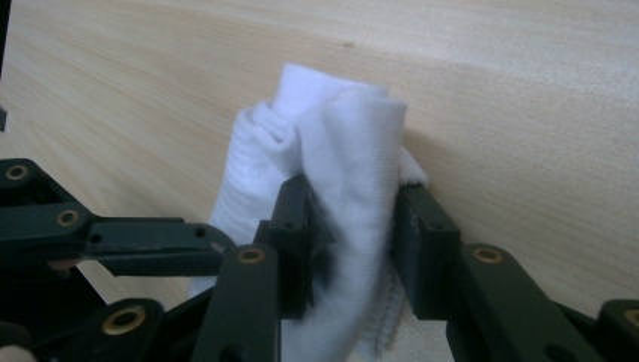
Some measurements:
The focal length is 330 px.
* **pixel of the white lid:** Not in view
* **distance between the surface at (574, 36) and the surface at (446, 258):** 71 millimeters
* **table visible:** True
